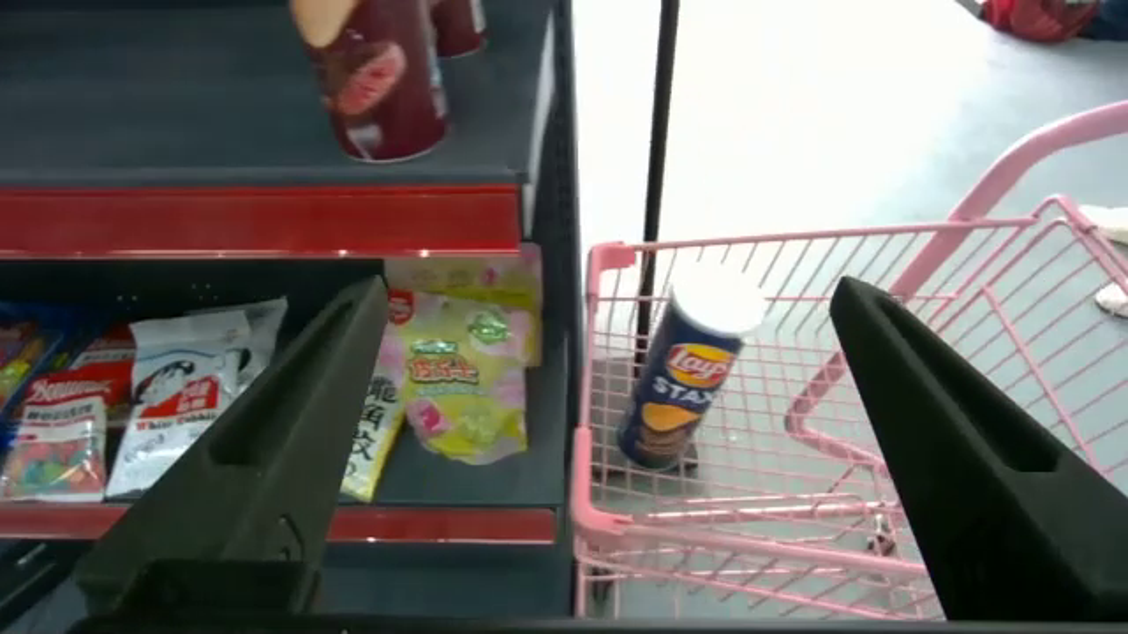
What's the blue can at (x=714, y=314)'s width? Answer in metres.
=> Just about 0.062 metres.
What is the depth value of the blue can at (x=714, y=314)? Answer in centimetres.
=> I'd say 40.5 centimetres.
